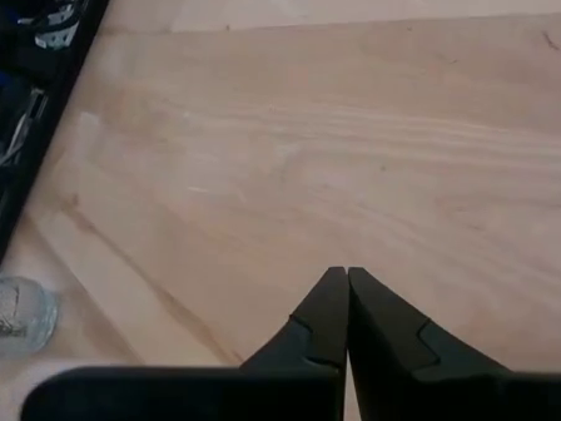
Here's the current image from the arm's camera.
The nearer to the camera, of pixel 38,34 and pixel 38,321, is pixel 38,321.
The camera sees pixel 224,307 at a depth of 22.9 centimeters.
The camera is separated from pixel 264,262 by 21.7 centimeters.
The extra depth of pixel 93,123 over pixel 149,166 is 11.0 centimeters.
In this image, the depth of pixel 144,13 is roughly 42.6 centimeters.
